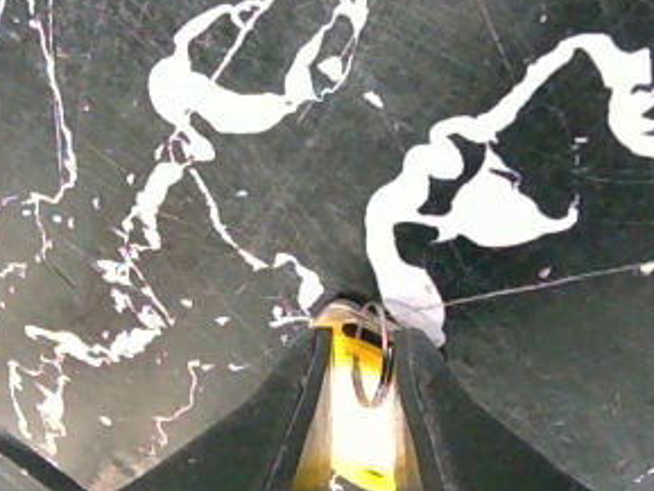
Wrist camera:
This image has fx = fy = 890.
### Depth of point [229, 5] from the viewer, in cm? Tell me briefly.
Close to 12.4 centimetres.

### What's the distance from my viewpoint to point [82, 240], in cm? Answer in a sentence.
I'd estimate 18.4 centimetres.

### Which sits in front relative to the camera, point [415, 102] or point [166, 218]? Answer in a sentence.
Point [415, 102] is the nearer one.

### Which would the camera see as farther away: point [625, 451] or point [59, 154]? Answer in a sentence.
Point [59, 154] is further.

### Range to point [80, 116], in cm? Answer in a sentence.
The depth is 15.7 centimetres.

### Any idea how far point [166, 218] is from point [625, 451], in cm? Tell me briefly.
Best guess: 9.0 centimetres.

